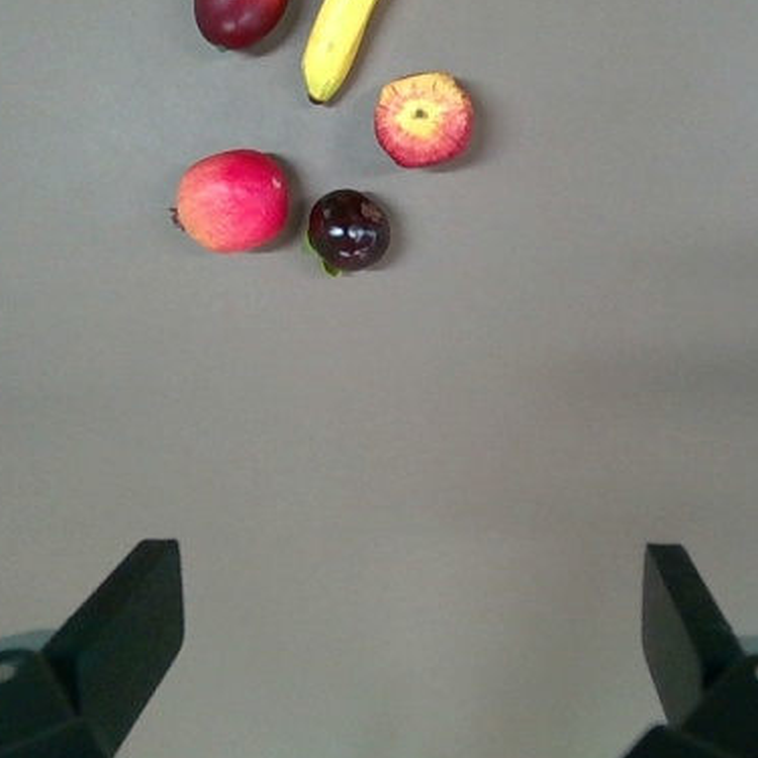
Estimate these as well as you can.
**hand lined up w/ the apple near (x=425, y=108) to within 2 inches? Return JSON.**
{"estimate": false}

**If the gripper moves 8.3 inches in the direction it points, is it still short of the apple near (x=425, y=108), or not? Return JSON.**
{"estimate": true}

